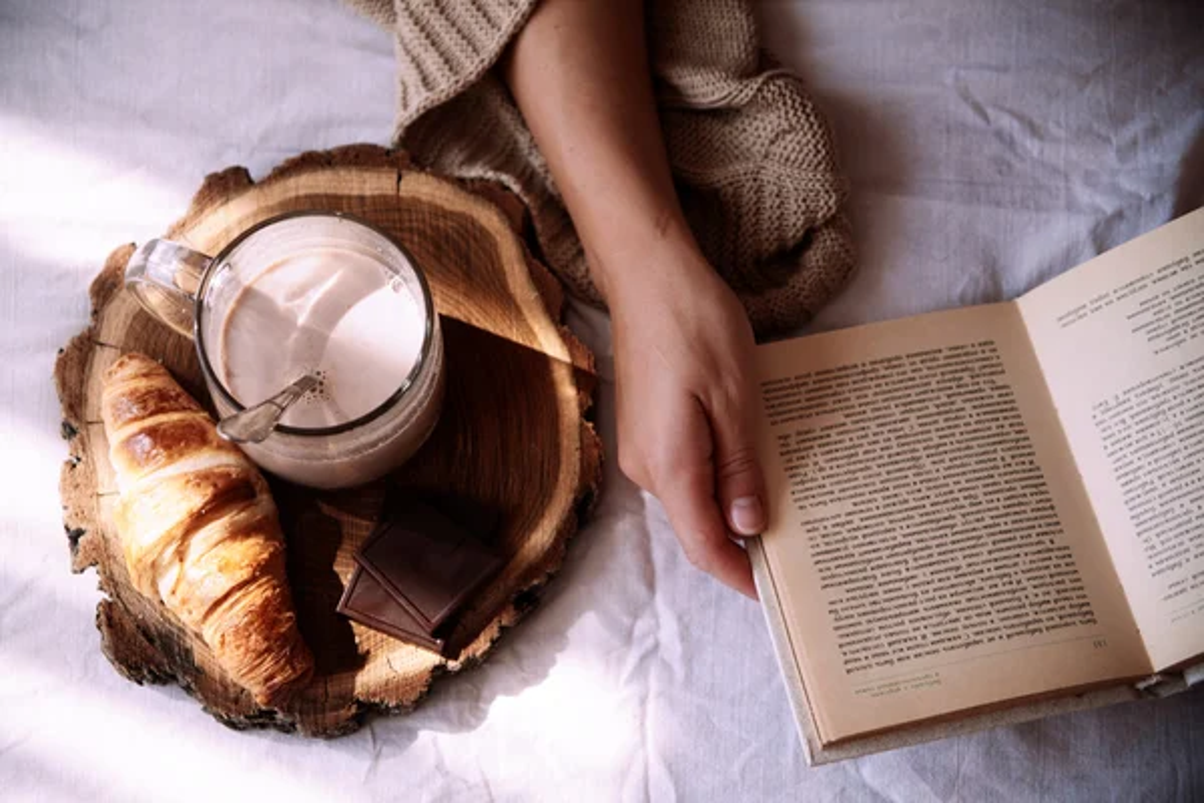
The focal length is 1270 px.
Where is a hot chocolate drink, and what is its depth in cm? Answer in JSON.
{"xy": [322, 336], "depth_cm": 55.2}
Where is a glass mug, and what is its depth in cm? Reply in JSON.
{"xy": [302, 334], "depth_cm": 55.3}
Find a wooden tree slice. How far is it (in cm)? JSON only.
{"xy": [324, 530], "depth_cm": 58.0}
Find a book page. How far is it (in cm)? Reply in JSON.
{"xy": [930, 522], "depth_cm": 58.8}
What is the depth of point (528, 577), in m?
0.582
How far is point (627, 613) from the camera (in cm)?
61.6
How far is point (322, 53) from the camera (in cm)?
68.4
